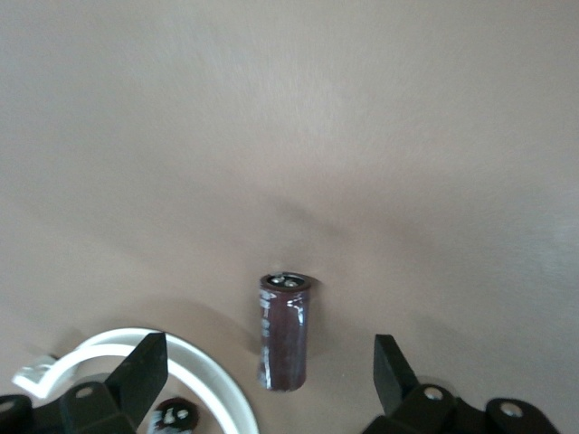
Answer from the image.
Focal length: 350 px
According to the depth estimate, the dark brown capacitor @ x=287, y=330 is 8 inches from the camera.
